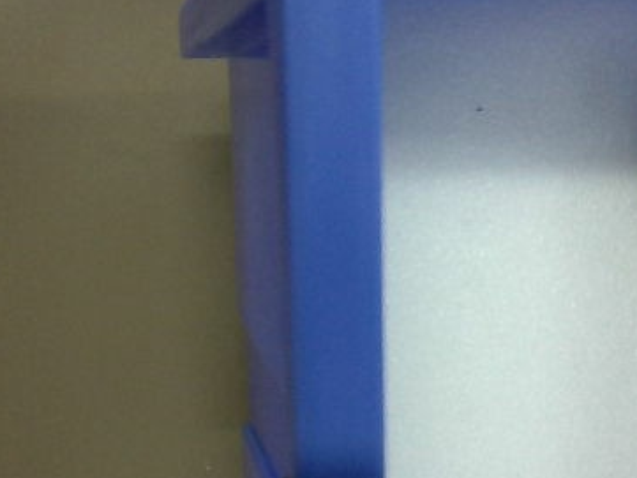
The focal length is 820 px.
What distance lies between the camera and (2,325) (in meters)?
0.289

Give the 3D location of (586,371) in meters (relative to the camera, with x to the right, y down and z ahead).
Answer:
(0.077, 0.038, 0.239)

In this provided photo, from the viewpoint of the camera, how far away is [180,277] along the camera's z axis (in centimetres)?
29.6

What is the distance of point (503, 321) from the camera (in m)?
0.233

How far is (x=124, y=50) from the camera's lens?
0.934ft

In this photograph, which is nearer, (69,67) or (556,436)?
(556,436)

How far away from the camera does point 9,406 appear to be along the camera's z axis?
0.292 metres

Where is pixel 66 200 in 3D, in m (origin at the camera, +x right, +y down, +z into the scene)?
(-0.090, -0.014, 0.288)

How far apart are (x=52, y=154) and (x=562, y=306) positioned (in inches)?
7.00

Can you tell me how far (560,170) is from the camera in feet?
0.750

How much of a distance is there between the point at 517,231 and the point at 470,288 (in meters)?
0.020

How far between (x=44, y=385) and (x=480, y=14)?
0.644ft

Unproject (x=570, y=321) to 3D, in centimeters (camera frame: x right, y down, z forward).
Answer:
(7.1, 2.3, 23.6)

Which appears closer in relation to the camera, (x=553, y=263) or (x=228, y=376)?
(x=553, y=263)

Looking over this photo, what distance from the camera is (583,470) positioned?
0.803ft

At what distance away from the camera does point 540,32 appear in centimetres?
22.4

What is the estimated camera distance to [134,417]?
298 millimetres

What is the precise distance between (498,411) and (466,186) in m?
0.066

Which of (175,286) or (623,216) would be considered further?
(175,286)

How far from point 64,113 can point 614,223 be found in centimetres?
18.4

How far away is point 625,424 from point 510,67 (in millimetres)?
109
